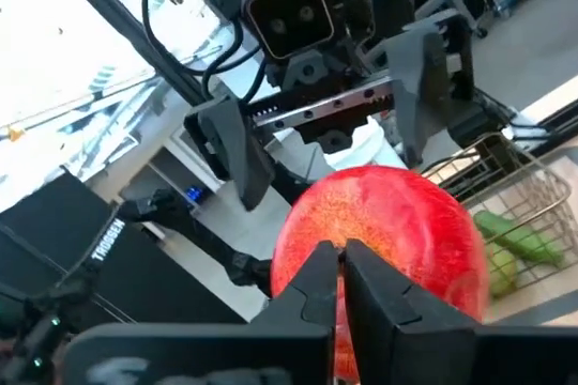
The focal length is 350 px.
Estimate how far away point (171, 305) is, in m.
2.187
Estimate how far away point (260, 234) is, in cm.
406.0
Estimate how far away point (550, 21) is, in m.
2.867
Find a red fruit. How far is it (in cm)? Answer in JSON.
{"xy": [377, 204], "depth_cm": 11.3}
